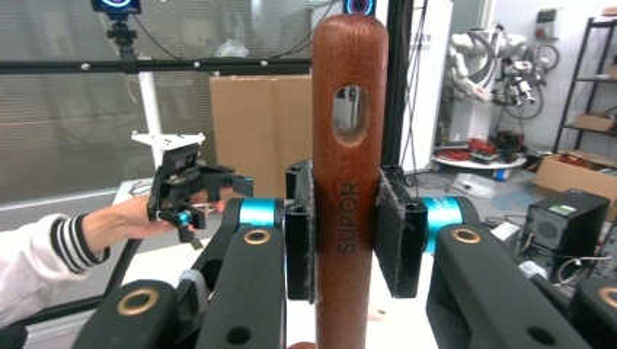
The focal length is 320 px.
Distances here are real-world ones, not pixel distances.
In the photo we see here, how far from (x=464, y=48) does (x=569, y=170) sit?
1.209 metres

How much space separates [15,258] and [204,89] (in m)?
2.282

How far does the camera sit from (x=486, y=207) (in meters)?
2.186

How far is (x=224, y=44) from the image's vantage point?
8.348 ft

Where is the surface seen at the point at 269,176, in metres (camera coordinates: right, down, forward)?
(-0.251, 0.021, 2.030)

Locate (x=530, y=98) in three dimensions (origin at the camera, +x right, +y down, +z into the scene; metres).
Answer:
(1.758, -0.599, 2.494)

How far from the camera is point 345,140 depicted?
0.087 m

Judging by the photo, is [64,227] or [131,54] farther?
[131,54]

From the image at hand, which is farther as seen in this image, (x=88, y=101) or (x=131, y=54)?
(x=88, y=101)

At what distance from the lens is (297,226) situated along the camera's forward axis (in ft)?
0.256

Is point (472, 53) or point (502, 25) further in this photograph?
point (502, 25)

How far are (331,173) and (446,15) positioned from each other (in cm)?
252.3

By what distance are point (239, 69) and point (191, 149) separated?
85.9 centimetres

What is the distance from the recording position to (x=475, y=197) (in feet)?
7.651

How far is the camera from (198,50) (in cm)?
248.4

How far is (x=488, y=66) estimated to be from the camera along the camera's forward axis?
2.583 m

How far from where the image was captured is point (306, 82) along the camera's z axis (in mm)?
1903

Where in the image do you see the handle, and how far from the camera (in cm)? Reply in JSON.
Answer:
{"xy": [347, 146], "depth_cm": 8.5}
